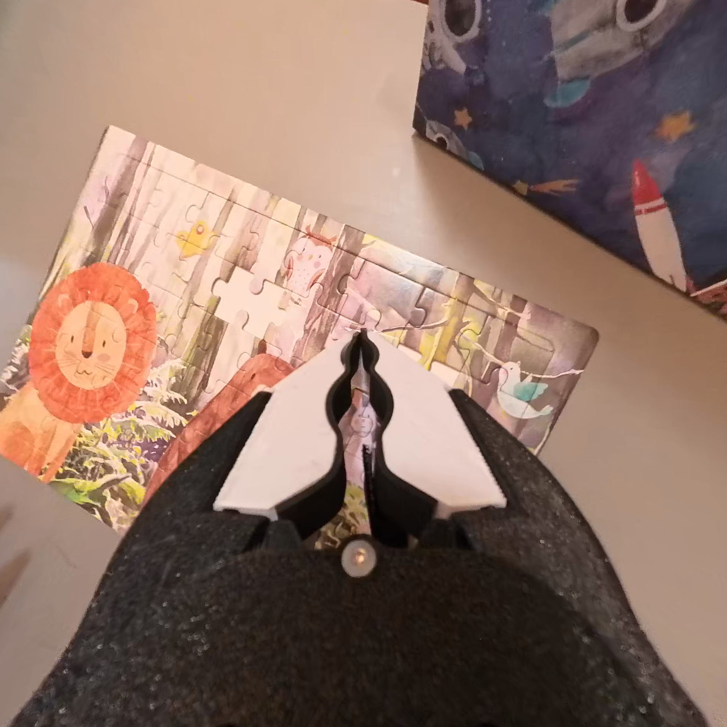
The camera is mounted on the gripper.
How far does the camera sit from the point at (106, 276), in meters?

0.186 meters

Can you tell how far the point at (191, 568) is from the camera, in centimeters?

5.4 centimeters

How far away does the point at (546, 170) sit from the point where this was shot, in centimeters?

13.0 centimeters

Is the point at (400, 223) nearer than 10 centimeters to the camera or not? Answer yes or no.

no

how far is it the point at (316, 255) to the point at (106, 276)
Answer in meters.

0.134 meters

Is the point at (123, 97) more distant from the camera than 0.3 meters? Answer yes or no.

no

